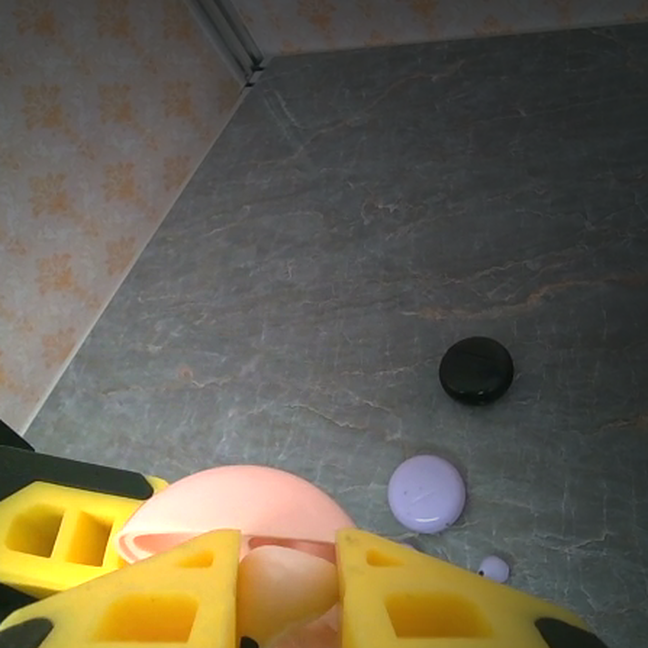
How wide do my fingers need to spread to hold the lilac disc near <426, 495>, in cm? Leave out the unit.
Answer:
4.9
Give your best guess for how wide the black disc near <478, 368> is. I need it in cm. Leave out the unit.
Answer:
4.9
